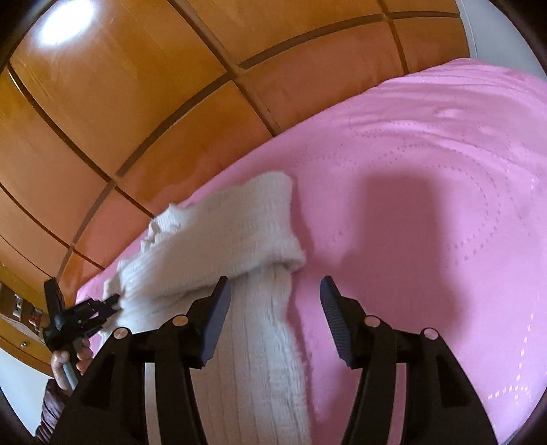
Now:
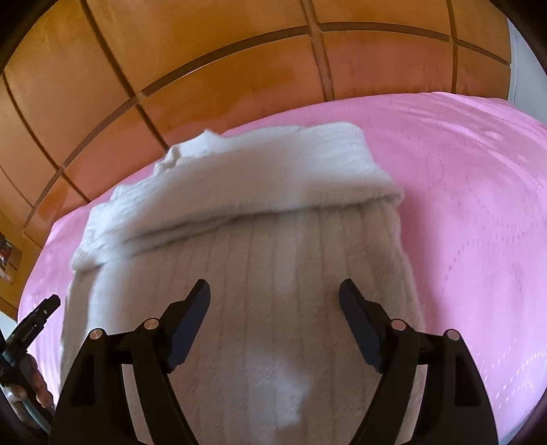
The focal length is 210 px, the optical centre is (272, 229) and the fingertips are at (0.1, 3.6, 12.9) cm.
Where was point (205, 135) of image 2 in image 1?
[170, 210]
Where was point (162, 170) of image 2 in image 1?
[147, 246]
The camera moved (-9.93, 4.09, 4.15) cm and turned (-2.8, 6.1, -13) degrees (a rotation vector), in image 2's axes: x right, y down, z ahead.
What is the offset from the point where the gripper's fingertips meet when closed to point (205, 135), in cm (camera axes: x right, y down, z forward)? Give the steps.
In image 1: (170, 210)
Lens distortion: noticeable, but triangulation still works here
Corrected for the turn = (170, 210) rotated by (2.8, -6.1, 13) degrees = (149, 172)
Shift in x = 149 - 205 = -56 px
Pixels from centre = 149 - 272 = -123 px
Depth = (focal length * move right - pixels from centre * move ahead) / shift = (210 * (-9.93) - (-123) * 4.15) / (-56) = (-2085.3 - (-510.45)) / (-56) = -1574.85 / (-56) = 28.1 cm
Right of the camera ≈ -10.1 cm
Down from the camera ≈ -14.1 cm
From the fingertips = (right, down, depth) - fingertips = (-10.1, -14.1, 28.1) - (0.1, 3.6, 12.9) = (-10.2, -17.7, 15.2) cm
If I closed now, would that point be between the fingertips? no
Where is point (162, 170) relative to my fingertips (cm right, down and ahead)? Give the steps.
In image 1: (147, 246)
Lens distortion: too large to triangulate
Estimated depth ≈ 28.0 cm
Right of the camera ≈ -16.7 cm
Down from the camera ≈ -8.8 cm
From the fingertips = (right, down, depth) - fingertips = (-16.7, -8.8, 28.0) - (0.1, 3.6, 12.9) = (-16.8, -12.4, 15.1) cm
If I closed now, would that point be between the fingertips? no
